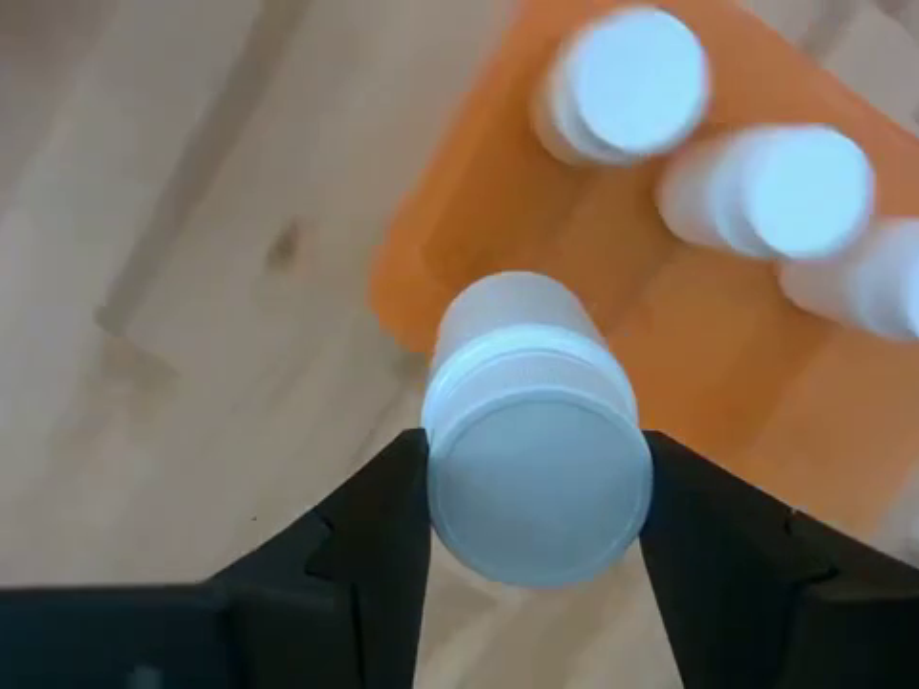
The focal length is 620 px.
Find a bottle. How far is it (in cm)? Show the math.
Pixel: (533, 456)
Edge pixels: (427, 439), (636, 420)
Size in pixels = sqrt((636 - 427)^2 + (439 - 420)^2) = 210 px
Real size ≈ 3.2 cm
Depth = focal length * real size / size in pixels = 620 * 3.2 / 210 = 9.4 cm
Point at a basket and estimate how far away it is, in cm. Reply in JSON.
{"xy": [491, 242], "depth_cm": 25.7}
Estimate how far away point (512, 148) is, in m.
0.249
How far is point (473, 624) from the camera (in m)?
0.316
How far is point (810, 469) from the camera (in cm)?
30.0
